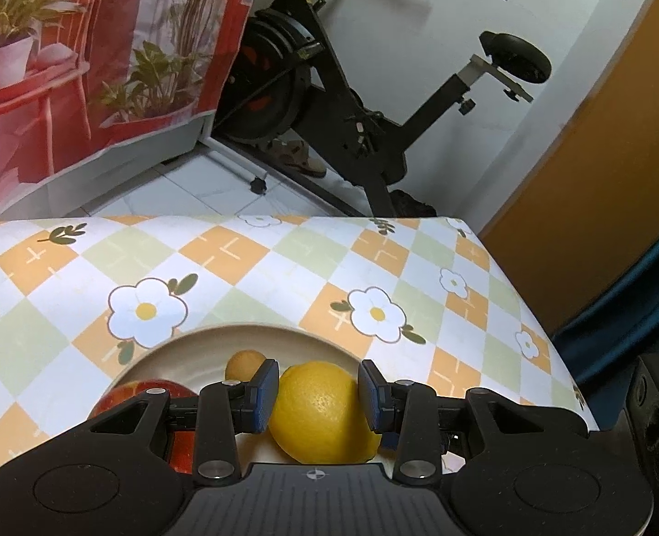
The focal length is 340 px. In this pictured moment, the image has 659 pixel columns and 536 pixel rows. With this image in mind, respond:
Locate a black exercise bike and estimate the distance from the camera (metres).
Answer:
(347,92), 0.839 metres

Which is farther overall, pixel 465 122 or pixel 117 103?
pixel 465 122

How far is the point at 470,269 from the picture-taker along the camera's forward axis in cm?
39.4

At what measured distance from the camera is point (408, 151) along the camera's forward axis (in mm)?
1229

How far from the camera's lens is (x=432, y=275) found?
0.353 metres

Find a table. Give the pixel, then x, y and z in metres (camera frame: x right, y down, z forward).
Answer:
(241,271), at (-0.068, 0.003, 0.259)

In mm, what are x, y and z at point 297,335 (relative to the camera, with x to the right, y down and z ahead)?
(-20, 42, 206)

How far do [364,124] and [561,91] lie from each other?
76.0 centimetres

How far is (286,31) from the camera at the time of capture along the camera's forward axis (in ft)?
2.858

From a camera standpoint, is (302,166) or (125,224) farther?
(302,166)

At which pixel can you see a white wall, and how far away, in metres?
(415, 33), 0.963 metres

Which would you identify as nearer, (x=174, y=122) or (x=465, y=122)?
(x=174, y=122)

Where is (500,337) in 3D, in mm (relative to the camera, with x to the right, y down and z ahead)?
(186, 72, 330)

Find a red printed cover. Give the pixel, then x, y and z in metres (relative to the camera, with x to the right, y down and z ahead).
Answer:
(95,69), at (-0.498, -0.442, 0.513)

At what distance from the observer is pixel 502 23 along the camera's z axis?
31.96 inches

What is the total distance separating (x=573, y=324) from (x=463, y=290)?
1.837 feet

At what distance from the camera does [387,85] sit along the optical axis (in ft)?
3.656

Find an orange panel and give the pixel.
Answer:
(599, 161)

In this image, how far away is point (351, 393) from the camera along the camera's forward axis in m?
0.149

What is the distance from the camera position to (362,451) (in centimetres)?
14.1

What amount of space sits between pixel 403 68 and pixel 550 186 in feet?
2.465

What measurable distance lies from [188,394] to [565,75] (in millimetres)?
1320
